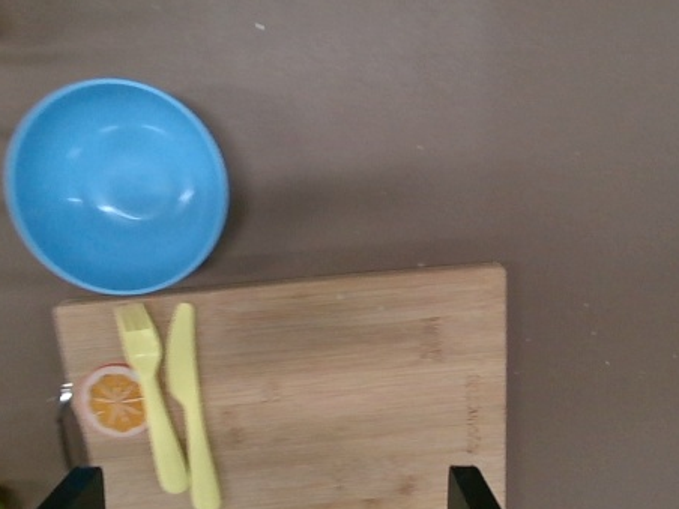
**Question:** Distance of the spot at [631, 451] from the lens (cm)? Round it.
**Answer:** 49 cm

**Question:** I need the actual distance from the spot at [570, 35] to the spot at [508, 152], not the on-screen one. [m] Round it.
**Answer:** 0.09 m

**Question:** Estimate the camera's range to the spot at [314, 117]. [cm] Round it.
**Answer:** 41 cm

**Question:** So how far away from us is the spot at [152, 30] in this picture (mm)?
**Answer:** 384 mm

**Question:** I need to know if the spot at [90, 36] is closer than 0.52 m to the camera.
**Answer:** Yep

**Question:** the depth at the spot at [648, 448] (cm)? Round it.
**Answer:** 49 cm

